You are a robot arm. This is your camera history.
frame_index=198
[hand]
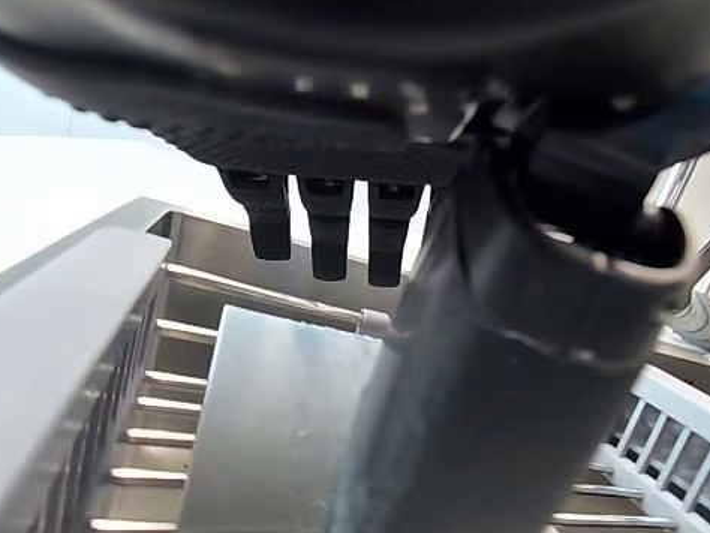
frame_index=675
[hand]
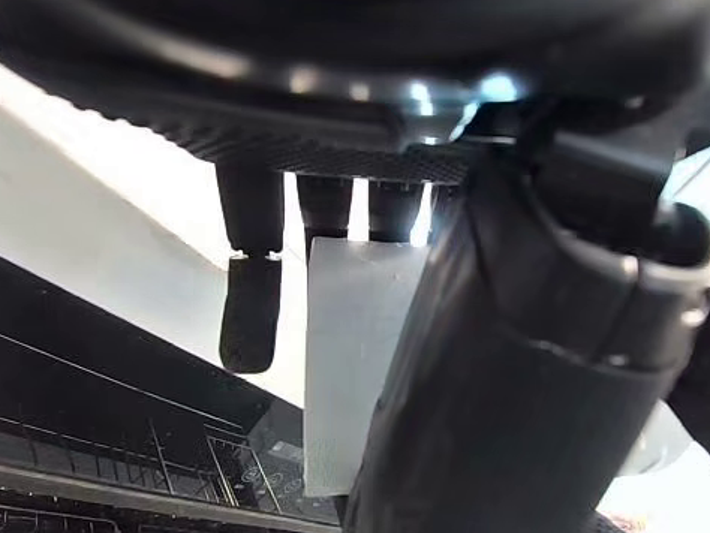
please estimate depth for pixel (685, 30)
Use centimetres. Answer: 4.4
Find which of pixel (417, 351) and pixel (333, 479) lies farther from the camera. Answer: pixel (333, 479)
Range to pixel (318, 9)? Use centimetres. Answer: 4.6
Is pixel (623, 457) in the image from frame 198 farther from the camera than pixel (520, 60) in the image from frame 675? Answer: Yep.
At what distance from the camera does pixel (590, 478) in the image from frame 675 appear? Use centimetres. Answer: 5.6
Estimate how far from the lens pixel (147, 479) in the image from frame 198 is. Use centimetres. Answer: 18.9
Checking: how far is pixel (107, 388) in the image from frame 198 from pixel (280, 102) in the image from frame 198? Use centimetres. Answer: 14.4
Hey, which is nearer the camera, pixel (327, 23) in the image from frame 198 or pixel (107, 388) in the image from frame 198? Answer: pixel (327, 23) in the image from frame 198
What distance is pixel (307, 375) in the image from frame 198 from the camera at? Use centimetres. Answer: 17.7
